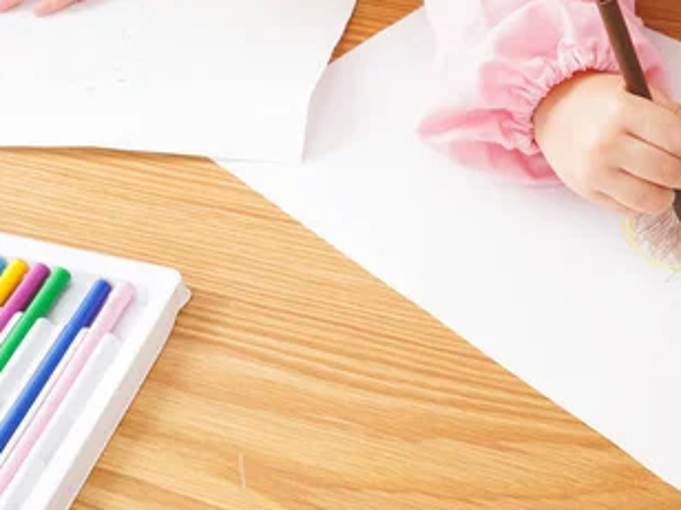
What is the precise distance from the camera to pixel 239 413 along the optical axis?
1.60 feet

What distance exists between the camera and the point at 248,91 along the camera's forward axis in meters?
0.62

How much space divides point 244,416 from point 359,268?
3.5 inches

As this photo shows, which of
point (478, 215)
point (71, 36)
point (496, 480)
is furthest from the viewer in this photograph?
point (71, 36)

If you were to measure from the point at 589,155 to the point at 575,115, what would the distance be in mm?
29

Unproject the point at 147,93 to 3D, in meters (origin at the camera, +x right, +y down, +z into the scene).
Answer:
(-0.11, -0.09, 0.64)

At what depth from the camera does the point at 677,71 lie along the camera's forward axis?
584 mm

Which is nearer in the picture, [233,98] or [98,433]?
[98,433]

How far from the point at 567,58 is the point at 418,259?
12cm

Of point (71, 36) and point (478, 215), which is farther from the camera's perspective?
point (71, 36)

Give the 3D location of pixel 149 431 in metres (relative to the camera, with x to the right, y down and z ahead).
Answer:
(-0.08, 0.07, 0.49)

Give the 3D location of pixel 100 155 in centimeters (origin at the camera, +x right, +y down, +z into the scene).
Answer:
(-13, -5, 61)

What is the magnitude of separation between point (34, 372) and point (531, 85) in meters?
0.26

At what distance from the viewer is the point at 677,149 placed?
48 centimetres

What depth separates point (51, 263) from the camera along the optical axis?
1.79ft

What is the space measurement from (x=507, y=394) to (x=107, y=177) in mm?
248

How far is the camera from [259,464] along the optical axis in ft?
1.54

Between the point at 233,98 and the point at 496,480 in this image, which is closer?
the point at 496,480

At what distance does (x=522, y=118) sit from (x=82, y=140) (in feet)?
0.78

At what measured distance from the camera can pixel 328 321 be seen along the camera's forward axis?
51 cm

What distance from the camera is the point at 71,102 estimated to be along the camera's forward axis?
64 centimetres

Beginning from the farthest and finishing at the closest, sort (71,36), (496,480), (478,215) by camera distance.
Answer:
(71,36) > (478,215) > (496,480)

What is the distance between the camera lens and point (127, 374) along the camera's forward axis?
49 cm
